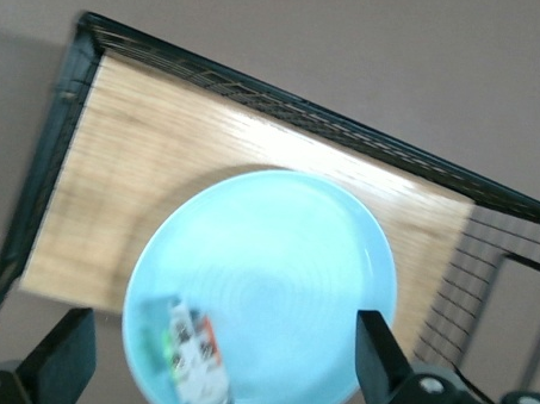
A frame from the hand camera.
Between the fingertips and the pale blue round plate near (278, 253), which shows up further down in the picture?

the fingertips

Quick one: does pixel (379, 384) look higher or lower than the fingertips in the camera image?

lower

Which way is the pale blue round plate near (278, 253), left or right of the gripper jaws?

right

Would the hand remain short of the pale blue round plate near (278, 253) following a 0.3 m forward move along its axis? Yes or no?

no

